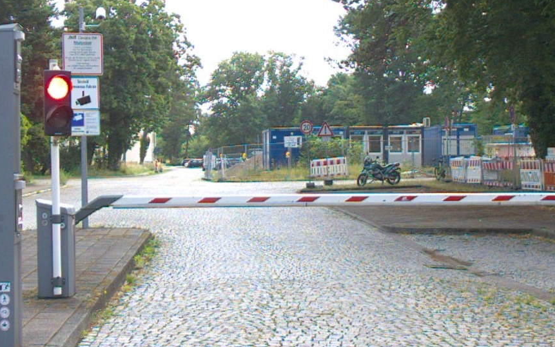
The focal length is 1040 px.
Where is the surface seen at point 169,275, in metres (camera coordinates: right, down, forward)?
(-1.39, 1.25, 13.44)

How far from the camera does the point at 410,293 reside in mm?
11482

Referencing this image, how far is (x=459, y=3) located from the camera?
25334 mm

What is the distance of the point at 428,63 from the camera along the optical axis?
4534 centimetres

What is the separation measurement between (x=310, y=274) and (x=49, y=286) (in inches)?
169

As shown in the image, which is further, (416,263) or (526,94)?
(526,94)

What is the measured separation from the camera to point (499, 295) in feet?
37.8

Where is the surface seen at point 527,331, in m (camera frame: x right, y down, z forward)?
(2.14, 1.29, 9.04)

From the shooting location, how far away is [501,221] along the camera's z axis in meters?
22.2

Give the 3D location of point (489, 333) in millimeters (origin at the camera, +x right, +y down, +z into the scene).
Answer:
(1796, 1296, 8956)

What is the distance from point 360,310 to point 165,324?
208cm

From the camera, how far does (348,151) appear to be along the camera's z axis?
190ft

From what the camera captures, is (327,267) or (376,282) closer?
(376,282)

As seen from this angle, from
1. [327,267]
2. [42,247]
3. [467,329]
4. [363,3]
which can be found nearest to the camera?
[467,329]

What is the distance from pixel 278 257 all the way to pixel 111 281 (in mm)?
5160

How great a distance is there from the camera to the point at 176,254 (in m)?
16.1

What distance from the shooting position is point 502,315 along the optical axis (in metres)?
9.98

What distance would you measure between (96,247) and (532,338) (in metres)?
8.28

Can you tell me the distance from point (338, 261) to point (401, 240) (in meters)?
5.29

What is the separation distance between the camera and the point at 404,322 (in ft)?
31.1

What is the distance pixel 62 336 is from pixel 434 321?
344 centimetres

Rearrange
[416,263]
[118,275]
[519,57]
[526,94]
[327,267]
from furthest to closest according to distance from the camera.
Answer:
[526,94]
[519,57]
[416,263]
[327,267]
[118,275]

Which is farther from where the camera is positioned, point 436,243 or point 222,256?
point 436,243
